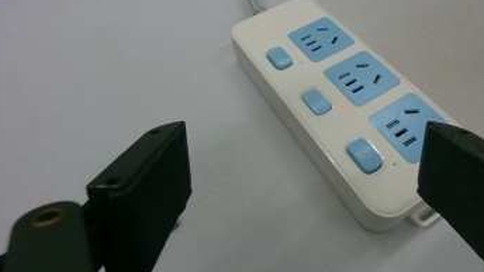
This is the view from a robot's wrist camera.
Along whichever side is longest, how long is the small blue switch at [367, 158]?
That's around 0.7 inches.
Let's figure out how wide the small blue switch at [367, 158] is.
0.5 inches wide.
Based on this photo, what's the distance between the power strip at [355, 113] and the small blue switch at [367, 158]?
About 1.2 inches apart.
